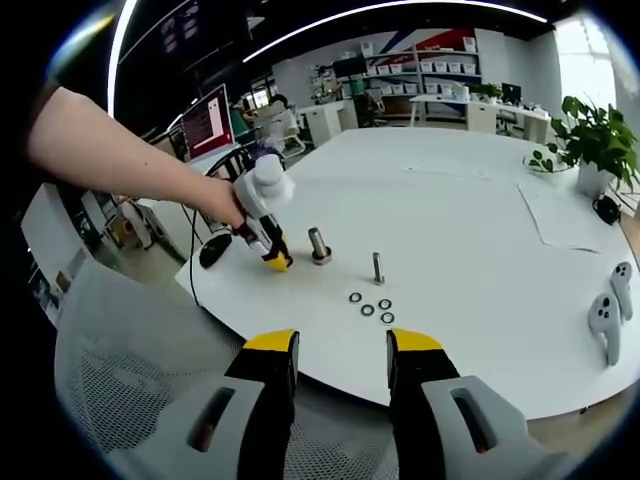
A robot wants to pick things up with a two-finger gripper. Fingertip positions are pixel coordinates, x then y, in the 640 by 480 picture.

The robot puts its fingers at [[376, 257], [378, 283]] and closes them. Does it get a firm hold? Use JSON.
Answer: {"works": true}

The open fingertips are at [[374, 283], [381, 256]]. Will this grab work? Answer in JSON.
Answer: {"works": true}

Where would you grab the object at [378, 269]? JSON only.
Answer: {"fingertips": [[366, 262], [389, 276]]}

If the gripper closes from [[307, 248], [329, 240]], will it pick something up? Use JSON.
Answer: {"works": true}

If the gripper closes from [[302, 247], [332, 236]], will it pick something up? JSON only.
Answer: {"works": true}

